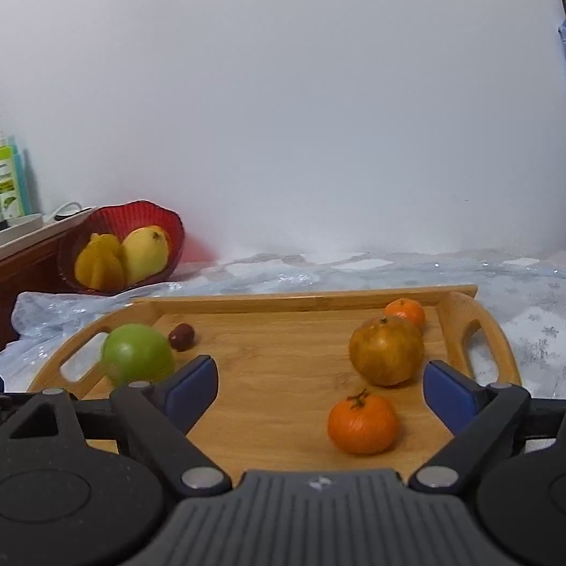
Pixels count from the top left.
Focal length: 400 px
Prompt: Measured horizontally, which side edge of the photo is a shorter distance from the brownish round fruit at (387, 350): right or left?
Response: right

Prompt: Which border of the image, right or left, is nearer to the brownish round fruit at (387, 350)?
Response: right

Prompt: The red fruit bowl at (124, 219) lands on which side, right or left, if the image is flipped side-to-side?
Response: right

